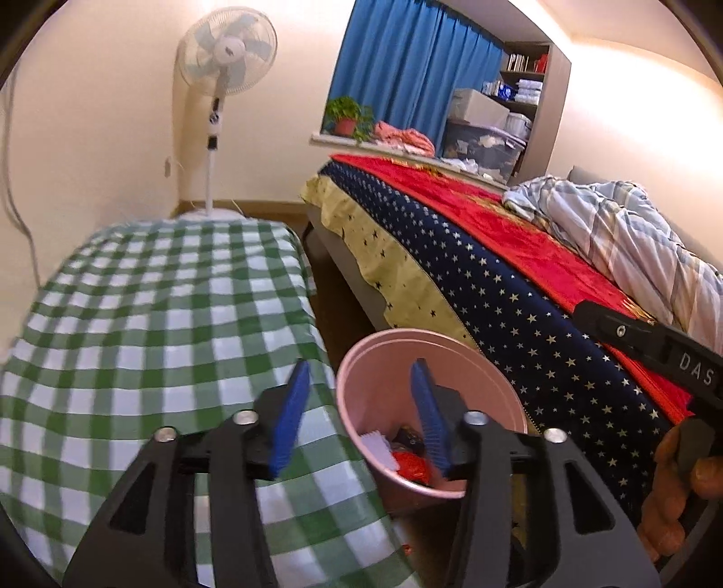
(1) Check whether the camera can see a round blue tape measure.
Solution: No
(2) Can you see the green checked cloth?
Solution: Yes
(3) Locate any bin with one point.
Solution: (375, 376)
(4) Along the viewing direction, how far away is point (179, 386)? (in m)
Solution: 0.221 m
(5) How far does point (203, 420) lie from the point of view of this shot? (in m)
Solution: 0.200 m
